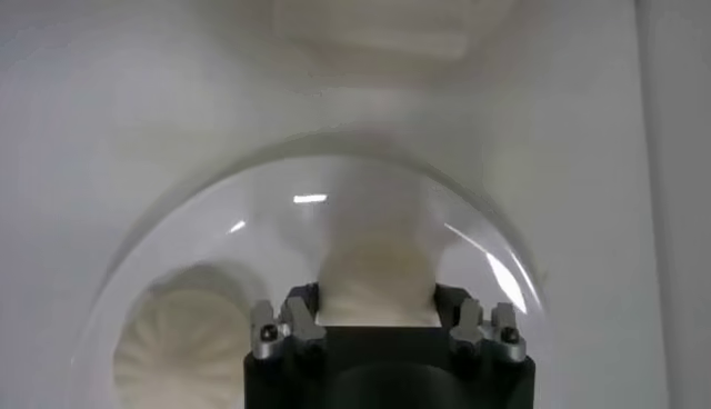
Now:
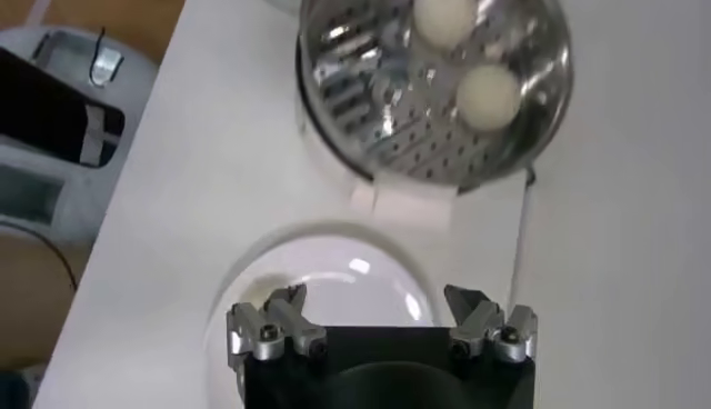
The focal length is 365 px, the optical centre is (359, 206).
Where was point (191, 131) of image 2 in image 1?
out of view
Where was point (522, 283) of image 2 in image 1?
[669, 177]
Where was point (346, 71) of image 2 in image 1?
out of view
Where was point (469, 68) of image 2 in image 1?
out of view
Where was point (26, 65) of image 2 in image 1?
out of view
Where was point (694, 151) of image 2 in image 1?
out of view
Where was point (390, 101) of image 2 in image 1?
out of view
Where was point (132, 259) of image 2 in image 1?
out of view
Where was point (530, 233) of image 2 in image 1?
[662, 84]
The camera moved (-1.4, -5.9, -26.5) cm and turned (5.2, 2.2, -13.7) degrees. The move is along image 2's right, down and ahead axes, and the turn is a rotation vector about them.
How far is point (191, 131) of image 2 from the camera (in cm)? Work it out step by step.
Match in image 1: out of view, so can't triangulate
Estimated depth ~ 51.2 cm
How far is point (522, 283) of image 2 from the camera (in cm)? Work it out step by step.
Match in image 1: (669, 177)
Lens distortion: small
Without the rotation = (669, 177) rotated by (-5.2, -2.2, 13.7) degrees = (642, 281)
Shift in x = 642 - 522 = 120 px
Pixels from centre = 642 - 359 = 283 px
Depth = (focal length * move right - pixels from centre * move ahead) / shift = (365 * (-1.4) - 283 * (-26.5)) / 120 = (-511 - (-7499.5)) / 120 = 6988.5 / 120 = 58.2 cm
